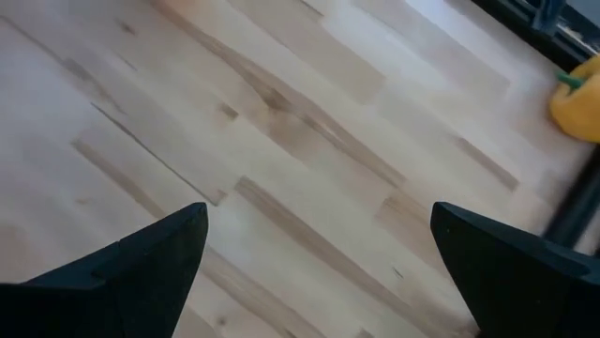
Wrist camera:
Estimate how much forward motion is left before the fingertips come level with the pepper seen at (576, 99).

21 centimetres

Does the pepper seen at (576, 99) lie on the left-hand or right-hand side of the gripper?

Right

